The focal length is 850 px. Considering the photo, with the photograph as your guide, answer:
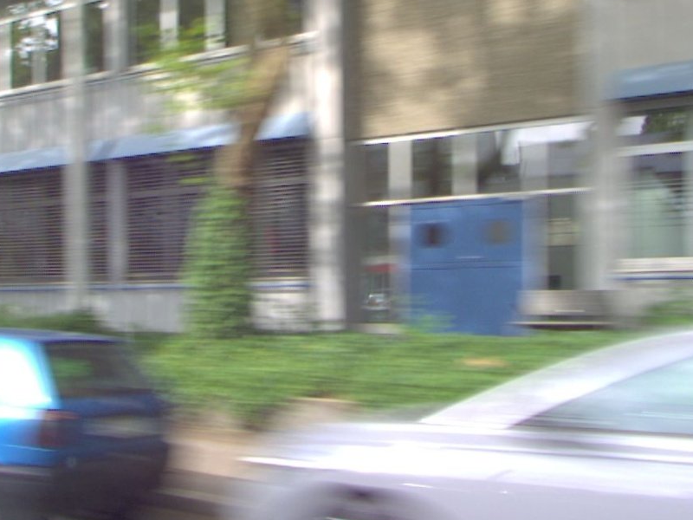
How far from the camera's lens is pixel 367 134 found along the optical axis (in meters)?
14.3

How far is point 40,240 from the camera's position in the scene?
54.7 ft

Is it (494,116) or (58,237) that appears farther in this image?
(58,237)

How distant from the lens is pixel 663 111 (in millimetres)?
12187

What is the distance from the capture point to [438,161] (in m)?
16.5

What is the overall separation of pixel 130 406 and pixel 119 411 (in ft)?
0.41

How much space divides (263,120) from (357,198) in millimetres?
4502

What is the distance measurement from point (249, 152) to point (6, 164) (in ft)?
27.8

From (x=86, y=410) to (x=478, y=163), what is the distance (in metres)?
12.6

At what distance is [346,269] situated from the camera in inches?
556

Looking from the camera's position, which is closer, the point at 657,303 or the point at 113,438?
the point at 113,438

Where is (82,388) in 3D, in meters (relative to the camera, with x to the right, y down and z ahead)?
(-1.83, 0.85, 5.70)

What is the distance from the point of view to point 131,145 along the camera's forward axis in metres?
15.3

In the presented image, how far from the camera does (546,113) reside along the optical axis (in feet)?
43.0

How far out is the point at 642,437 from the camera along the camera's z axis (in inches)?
130

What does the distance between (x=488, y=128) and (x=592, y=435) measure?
412 inches

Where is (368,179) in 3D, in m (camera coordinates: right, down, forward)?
(0.35, -1.35, 15.21)

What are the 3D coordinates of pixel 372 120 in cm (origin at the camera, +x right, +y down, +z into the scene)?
(40, -220, 1424)

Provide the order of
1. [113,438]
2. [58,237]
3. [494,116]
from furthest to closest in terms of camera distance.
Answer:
[58,237] > [494,116] > [113,438]

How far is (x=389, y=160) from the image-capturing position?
16182mm

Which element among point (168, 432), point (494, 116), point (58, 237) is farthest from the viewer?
point (58, 237)

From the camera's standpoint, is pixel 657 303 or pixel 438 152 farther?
pixel 438 152

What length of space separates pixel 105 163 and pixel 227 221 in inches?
244
